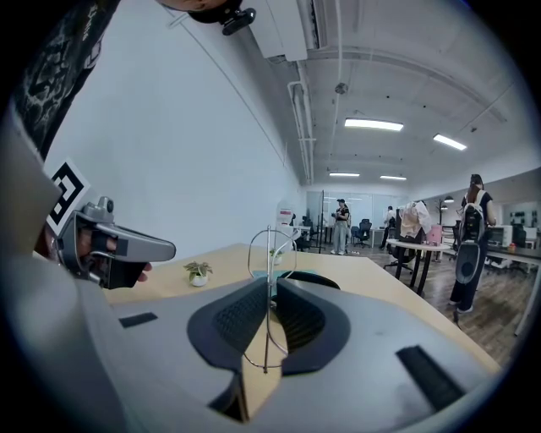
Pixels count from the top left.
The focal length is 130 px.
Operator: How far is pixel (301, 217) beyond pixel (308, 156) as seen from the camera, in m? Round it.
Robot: ~1.5 meters
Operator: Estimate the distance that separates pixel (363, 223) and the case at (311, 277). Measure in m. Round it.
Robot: ~5.1 meters
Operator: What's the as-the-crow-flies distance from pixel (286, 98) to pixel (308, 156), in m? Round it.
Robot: ~1.8 meters
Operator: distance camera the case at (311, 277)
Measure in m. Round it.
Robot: ~0.3 meters
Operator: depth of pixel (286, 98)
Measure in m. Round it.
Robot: ~2.1 meters
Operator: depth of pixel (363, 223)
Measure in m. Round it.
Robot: ~4.2 meters
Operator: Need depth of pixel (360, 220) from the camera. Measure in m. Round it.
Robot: ~4.4 meters
